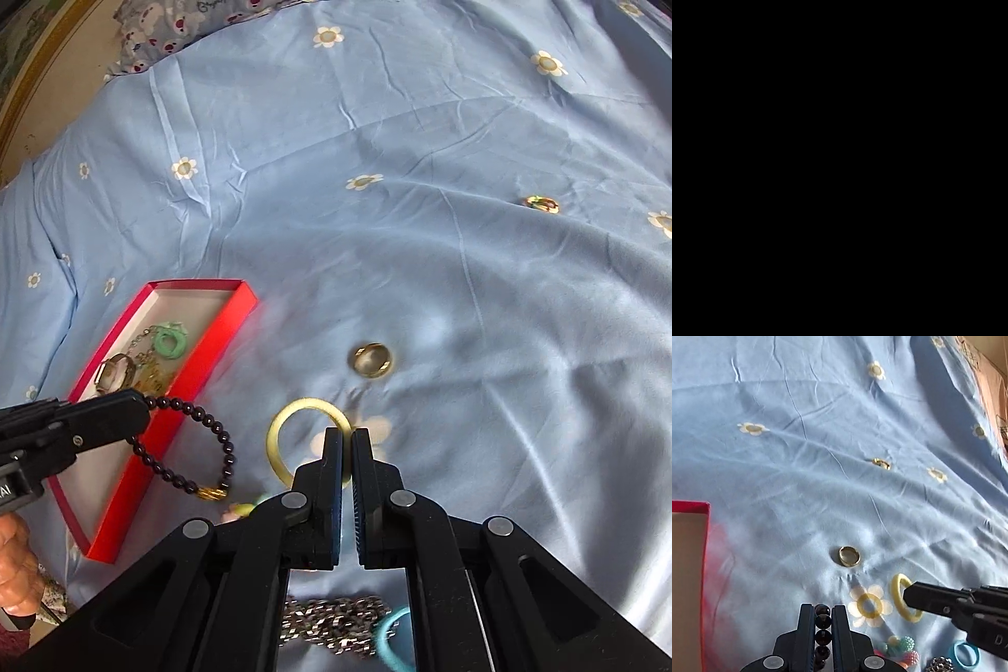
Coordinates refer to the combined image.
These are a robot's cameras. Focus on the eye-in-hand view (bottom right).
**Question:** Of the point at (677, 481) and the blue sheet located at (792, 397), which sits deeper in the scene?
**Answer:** the blue sheet located at (792, 397)

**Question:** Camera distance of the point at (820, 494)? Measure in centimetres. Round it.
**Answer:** roughly 30 centimetres

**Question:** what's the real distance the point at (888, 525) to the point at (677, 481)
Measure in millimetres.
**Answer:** roughly 258 millimetres

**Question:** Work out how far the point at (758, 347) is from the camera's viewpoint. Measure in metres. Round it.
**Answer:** roughly 0.41 metres

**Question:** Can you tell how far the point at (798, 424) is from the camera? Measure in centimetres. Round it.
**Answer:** roughly 42 centimetres

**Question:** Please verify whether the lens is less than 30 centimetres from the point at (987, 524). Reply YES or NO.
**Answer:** NO

